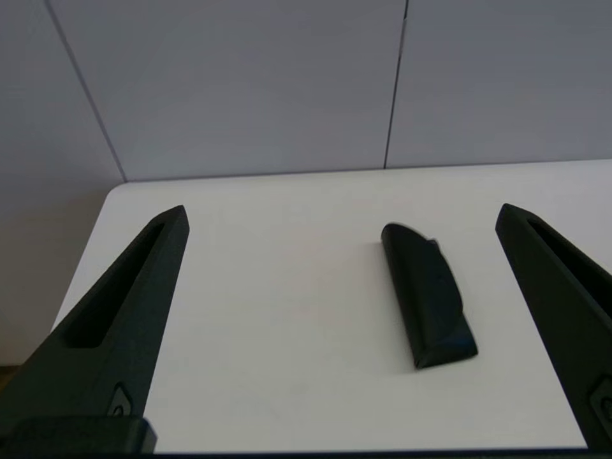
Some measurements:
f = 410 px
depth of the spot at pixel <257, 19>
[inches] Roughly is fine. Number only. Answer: 19
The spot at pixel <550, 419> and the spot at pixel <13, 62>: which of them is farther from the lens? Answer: spot at pixel <13, 62>
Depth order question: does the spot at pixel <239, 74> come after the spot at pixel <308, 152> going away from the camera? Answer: no
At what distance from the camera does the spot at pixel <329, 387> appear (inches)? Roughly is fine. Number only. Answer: 16
